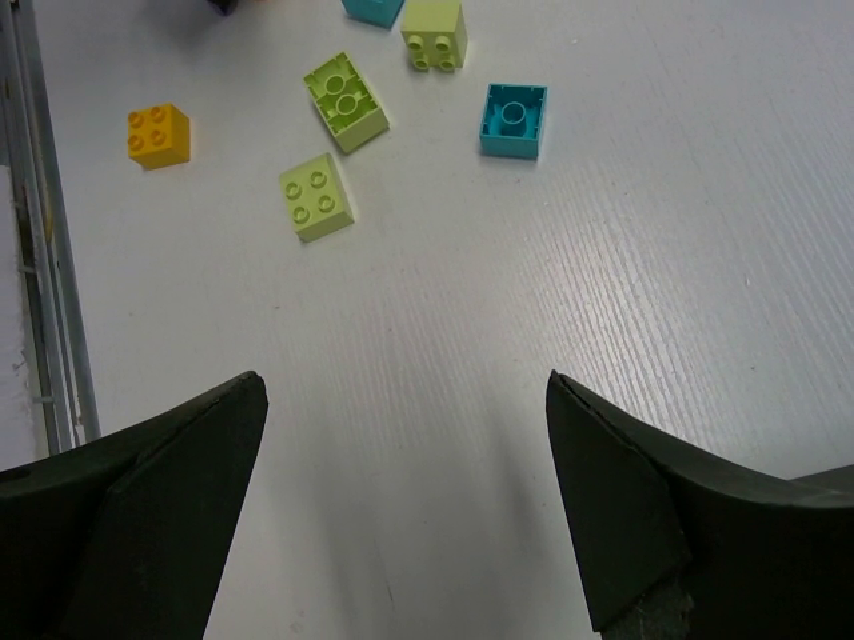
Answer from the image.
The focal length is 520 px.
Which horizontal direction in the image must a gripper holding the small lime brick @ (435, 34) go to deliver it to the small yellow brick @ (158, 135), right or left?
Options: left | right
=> left
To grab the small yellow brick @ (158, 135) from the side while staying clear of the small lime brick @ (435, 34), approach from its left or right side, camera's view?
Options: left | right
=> left
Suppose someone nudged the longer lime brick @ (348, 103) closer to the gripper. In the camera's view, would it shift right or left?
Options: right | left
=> right
